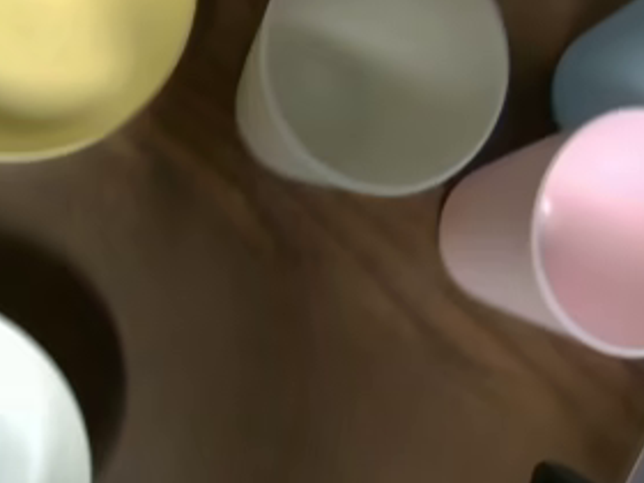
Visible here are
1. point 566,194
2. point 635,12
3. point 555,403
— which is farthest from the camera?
point 555,403

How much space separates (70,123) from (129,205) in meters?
0.038

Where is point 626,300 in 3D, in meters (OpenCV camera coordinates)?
(0.102, 0.020, 0.270)

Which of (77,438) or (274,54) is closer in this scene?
(77,438)

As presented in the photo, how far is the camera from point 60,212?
0.879 feet

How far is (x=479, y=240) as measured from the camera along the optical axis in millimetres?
276

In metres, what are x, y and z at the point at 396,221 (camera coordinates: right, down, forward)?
(0.029, -0.008, 0.310)

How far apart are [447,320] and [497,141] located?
7.8cm

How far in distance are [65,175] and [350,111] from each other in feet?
0.373

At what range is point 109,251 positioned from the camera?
0.274 metres

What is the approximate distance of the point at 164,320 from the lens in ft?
0.920

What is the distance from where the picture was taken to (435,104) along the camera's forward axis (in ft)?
0.826

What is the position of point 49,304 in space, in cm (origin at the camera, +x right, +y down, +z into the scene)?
(-10.1, 2.4, 26.7)

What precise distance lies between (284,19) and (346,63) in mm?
48

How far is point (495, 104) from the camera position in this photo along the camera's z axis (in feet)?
0.755

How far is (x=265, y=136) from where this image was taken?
24.0 cm

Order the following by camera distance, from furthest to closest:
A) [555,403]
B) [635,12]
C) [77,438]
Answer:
[555,403]
[635,12]
[77,438]

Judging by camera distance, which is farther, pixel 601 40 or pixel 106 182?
pixel 601 40

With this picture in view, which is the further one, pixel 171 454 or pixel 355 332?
pixel 355 332

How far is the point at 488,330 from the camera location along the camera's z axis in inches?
12.70

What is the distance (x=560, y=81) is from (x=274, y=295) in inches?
5.87

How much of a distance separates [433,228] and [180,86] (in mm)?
117

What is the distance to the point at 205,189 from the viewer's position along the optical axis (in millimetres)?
285
